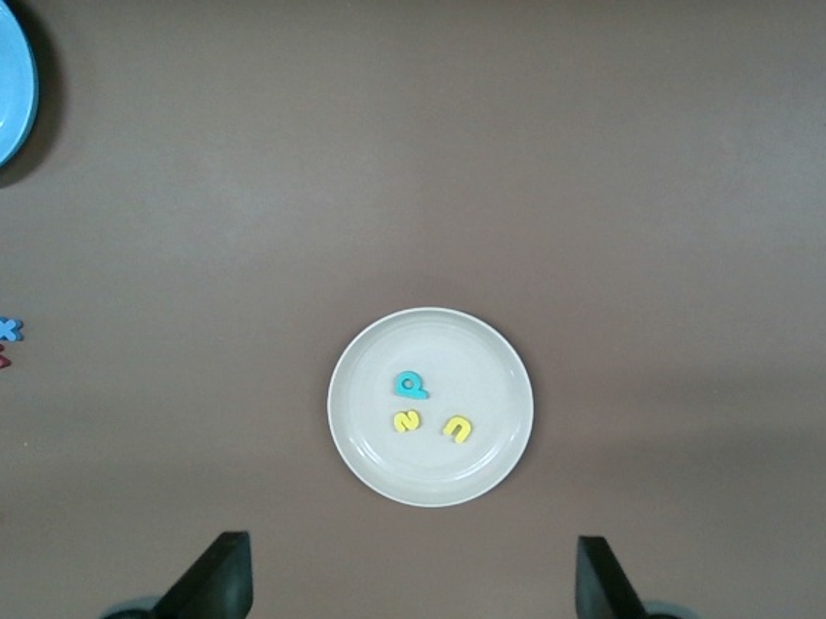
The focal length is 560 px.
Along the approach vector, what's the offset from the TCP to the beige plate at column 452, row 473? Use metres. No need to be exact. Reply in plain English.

The remaining forward travel before the fingers are even with the beige plate at column 452, row 473 is 0.39 m.

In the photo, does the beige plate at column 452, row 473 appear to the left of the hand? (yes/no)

No

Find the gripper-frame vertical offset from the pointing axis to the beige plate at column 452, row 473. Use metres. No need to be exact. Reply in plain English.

The gripper's vertical error to the beige plate at column 452, row 473, expressed in its own frame, is 0.11 m down.

